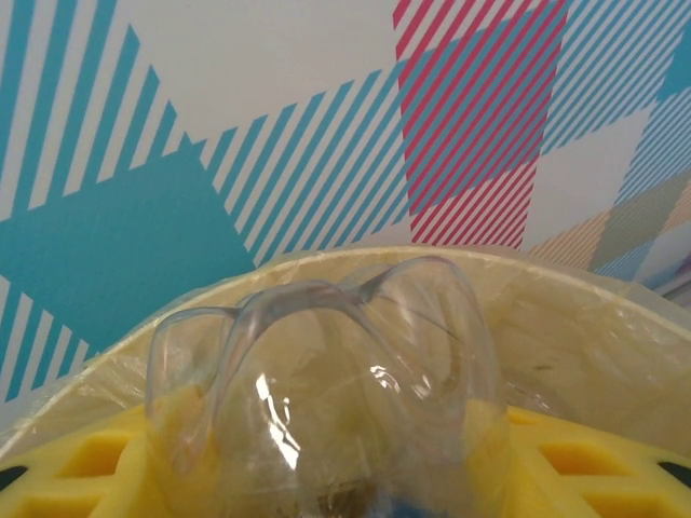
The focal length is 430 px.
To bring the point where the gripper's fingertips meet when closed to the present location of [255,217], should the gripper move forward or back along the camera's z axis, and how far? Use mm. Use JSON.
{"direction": "forward", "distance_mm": 98}

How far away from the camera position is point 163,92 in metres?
0.142

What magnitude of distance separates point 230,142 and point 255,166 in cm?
1.5

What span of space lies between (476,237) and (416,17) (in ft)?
0.494

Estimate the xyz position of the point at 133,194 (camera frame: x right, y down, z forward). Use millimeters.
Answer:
(-78, -25, 161)

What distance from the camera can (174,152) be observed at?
0.514ft

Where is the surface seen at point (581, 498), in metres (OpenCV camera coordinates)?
(0.031, 0.031, 0.054)

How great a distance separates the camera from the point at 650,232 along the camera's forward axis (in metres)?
0.389

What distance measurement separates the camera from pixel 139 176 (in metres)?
0.157

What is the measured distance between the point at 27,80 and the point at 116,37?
0.095 feet

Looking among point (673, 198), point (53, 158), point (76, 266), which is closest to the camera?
point (53, 158)

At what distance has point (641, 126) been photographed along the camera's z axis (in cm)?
26.9

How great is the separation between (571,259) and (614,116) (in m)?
0.140

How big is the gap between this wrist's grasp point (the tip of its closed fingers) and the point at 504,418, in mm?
34

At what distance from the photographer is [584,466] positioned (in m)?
0.070

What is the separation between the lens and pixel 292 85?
0.157m

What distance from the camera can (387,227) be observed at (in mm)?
229

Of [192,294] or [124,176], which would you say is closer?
[124,176]

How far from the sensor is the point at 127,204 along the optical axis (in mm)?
162

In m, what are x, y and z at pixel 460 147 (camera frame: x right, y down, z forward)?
(0.061, -0.057, 0.213)

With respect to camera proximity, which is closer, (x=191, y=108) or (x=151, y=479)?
(x=151, y=479)

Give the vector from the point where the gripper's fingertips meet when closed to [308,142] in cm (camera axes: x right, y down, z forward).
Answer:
(-1.4, -8.4, 8.3)

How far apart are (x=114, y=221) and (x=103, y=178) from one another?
0.019 m

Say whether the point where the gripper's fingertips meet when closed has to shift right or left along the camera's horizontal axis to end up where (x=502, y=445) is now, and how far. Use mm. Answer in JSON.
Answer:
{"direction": "right", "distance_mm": 27}

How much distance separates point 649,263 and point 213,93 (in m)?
0.478

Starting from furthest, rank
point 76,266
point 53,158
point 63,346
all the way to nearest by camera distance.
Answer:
point 63,346
point 76,266
point 53,158

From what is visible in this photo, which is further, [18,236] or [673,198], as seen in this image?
[673,198]
